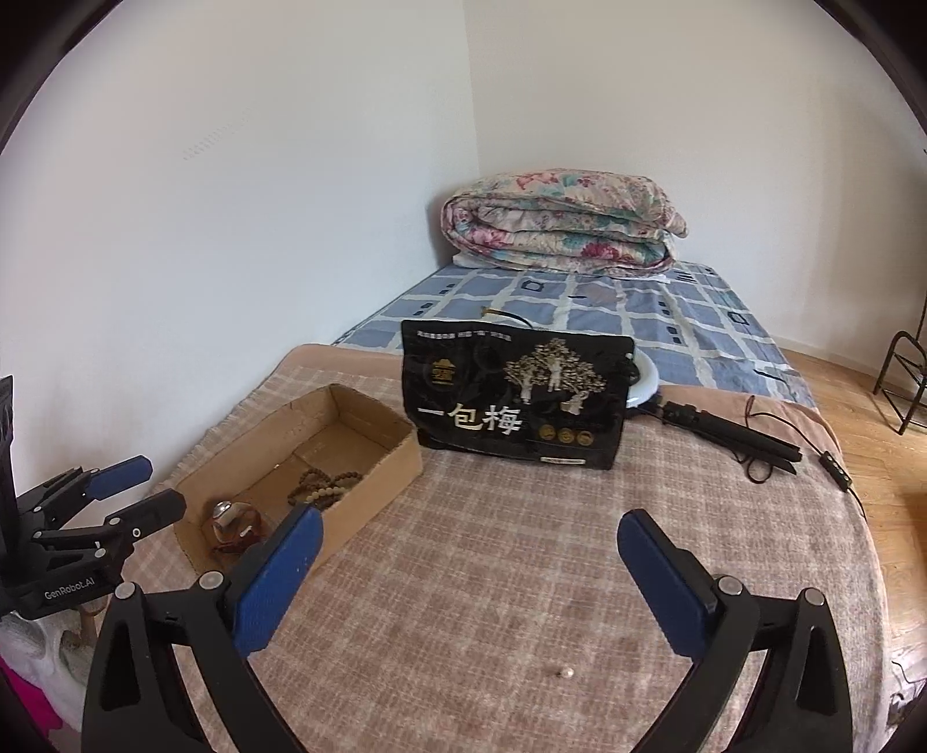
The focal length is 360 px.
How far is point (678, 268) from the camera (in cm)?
110.8
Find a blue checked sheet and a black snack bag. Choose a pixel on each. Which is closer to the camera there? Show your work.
Blue checked sheet: at (700, 336), depth ≈ 64.2 cm
Black snack bag: at (503, 390), depth ≈ 36.3 cm
Compare the depths: 36.3 < 64.2
Answer: black snack bag
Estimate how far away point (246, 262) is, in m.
0.488
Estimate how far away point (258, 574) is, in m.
0.068
